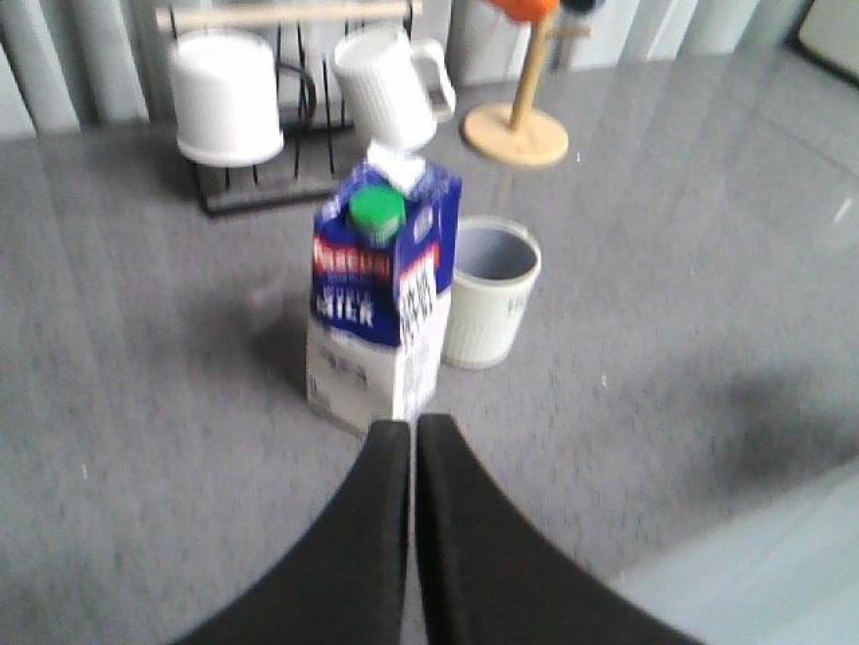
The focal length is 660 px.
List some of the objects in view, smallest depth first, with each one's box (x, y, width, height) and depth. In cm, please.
- blue and white milk carton: [306, 146, 156, 287]; 39.1 cm
- white mug: [443, 216, 98, 154]; 53.5 cm
- white mug: [169, 28, 146, 140]; 53.7 cm
- white mug: [332, 24, 123, 126]; 61.4 cm
- black wire rack: [188, 0, 227, 218]; 72.8 cm
- wooden stand: [463, 15, 106, 152]; 79.0 cm

